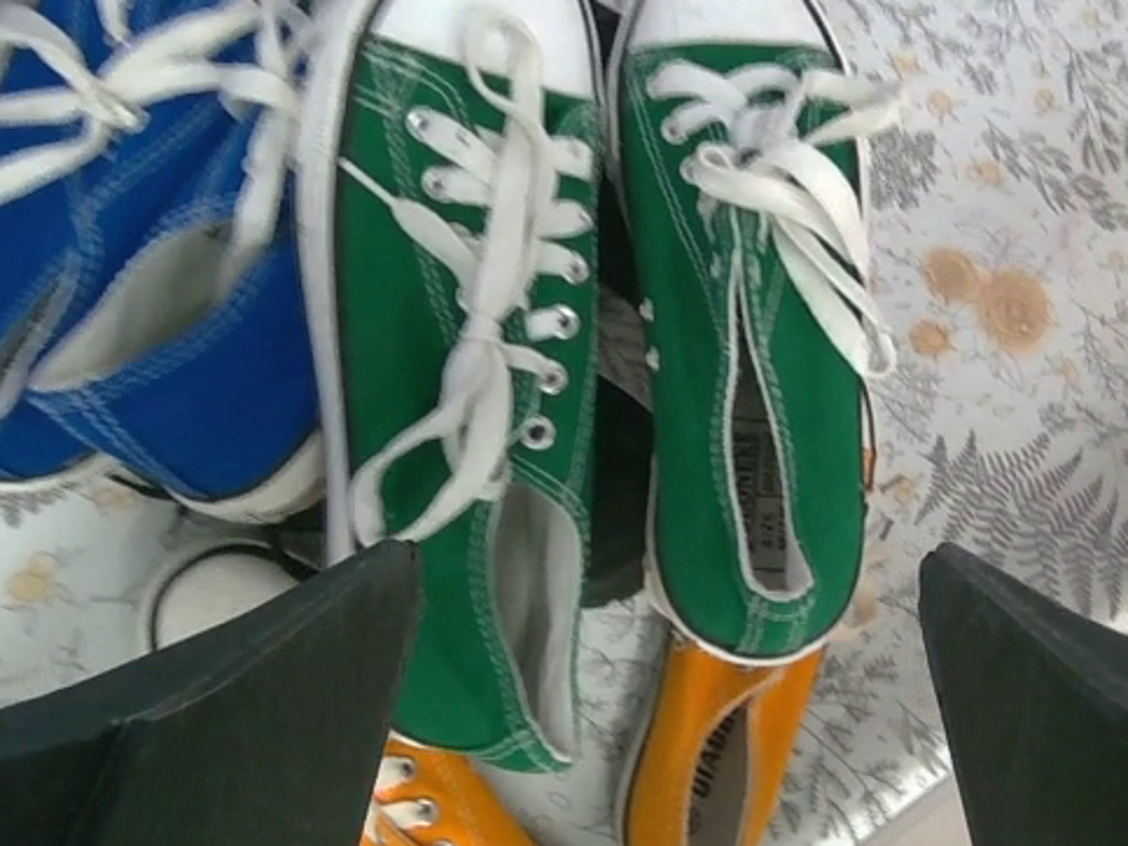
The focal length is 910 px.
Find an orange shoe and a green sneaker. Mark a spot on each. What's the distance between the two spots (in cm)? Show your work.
Orange shoe: pixel (711, 763), depth ≈ 38.1 cm
Green sneaker: pixel (741, 120), depth ≈ 28.7 cm
Gap in the image plane ≈ 23.6 cm
Depth gap = 38.1 - 28.7 = 9.4 cm
Total distance = sqrt(gap in the image plane^2 + depth gap^2) = sqrt(23.6^2 + 9.4^2) = 25.4 cm
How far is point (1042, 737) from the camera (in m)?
0.10
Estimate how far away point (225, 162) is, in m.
0.28
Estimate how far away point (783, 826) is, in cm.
41.4
